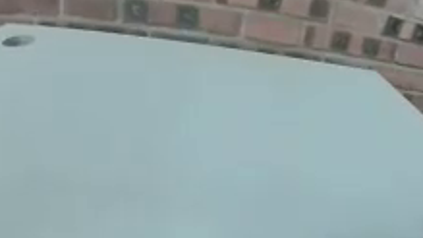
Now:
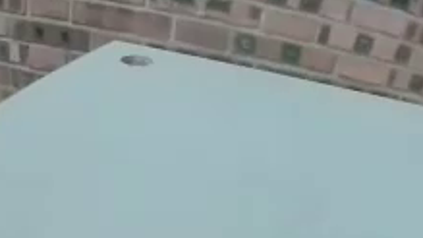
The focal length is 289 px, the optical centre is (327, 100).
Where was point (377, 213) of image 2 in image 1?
[215, 196]
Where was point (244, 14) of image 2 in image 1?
out of view
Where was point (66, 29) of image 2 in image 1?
out of view
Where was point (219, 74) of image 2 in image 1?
[101, 46]
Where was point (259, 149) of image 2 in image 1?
[99, 124]
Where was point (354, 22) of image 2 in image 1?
out of view
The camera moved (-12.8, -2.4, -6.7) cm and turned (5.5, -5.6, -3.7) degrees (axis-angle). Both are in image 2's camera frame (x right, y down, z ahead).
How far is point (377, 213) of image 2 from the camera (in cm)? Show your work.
Same point in image 1: (215, 196)
Lens distortion: too large to triangulate
Depth by eye ≈ 28.9 cm
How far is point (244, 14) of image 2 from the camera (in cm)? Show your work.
Same point in image 1: out of view, so can't triangulate
Depth by eye ≈ 56.6 cm
